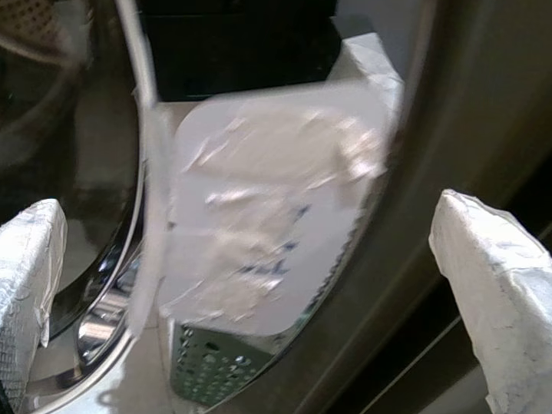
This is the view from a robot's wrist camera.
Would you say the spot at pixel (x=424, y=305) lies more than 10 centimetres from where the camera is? yep
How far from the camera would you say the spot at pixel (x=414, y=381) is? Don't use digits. thirty-one centimetres
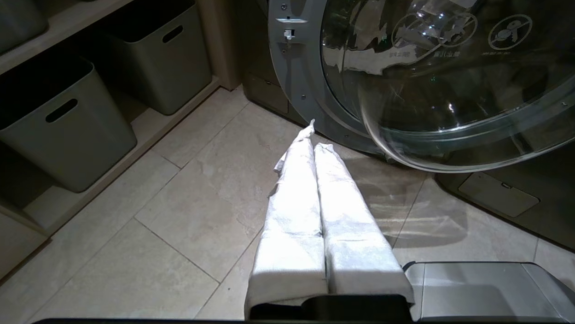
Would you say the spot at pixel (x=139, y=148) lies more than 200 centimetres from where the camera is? nope
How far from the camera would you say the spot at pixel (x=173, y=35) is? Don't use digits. ninety-two centimetres
